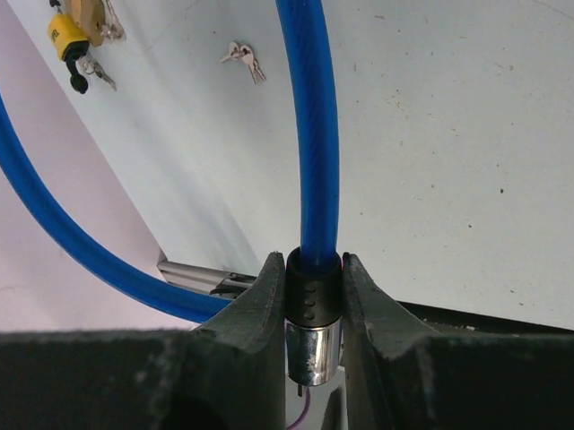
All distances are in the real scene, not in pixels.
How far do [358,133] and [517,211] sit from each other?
126mm

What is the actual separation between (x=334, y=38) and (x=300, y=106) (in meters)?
0.176

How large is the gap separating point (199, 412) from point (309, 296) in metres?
0.089

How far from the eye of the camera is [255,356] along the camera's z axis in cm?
6.7

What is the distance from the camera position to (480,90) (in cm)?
21.7

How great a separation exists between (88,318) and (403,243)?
0.608m

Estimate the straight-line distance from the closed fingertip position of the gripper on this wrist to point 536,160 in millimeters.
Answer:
160

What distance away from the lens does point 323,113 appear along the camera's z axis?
0.113 m

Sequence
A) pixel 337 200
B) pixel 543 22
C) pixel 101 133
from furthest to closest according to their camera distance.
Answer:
pixel 101 133 → pixel 543 22 → pixel 337 200

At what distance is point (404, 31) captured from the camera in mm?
228

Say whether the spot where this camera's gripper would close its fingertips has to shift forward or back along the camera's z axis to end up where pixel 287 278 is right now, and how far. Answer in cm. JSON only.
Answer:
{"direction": "back", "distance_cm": 2.2}

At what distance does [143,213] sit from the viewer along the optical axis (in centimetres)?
67.6

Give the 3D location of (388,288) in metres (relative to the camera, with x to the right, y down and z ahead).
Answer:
(0.099, 0.072, 0.367)

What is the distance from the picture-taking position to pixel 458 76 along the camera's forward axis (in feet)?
0.724

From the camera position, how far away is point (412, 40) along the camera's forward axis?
22.8 centimetres

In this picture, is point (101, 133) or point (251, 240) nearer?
point (251, 240)

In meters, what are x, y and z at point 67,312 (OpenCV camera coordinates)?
(-0.370, 0.165, 0.683)

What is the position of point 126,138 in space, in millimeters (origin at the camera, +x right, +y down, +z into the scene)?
(-223, -108, 561)

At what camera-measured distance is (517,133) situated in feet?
0.706

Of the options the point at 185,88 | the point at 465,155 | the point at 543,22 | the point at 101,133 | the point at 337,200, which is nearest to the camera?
the point at 337,200

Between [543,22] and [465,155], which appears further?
[465,155]

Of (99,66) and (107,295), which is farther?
(107,295)

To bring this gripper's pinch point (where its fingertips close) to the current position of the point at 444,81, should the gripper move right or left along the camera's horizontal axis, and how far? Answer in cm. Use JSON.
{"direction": "right", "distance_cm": 8.4}

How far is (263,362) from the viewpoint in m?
0.075

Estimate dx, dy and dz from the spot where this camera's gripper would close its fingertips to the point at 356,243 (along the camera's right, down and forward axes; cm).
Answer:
(5.4, 0.9, 21.4)

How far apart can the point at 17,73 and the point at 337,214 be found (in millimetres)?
703

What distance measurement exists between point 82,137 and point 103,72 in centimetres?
23.4
